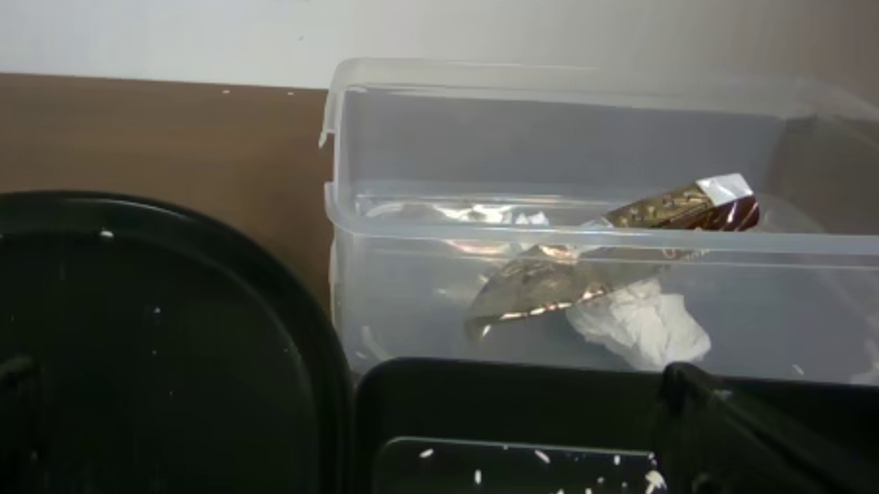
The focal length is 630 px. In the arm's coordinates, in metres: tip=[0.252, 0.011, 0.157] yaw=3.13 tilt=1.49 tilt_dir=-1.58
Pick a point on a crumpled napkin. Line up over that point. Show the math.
Crumpled napkin: pixel (642, 327)
Where the gripper would land: below the image
Error right in the image ≈ 0.140 m
Error up in the image ≈ 0.155 m
Image right, in the arm's axes = (cos(yaw), sin(yaw)) = (cos(3.13), sin(3.13)) = (-1.000, 0.012)
Image up, in the arm's axes = (-sin(yaw), cos(yaw)) = (-0.012, -1.000)
Move = error right × image right + error up × image up = 0.140 × (-1.000, 0.012) + 0.155 × (-0.012, -1.000) = (-0.142, -0.153) m
Target = tip + move = (0.252, 0.011) + (-0.142, -0.153) = (0.110, -0.142) m
Length of the move = √((-0.142)² + (-0.153)²) = 0.209 m
Already lined up (within 0.02 m)? 0.209 ≥ 0.02, so no
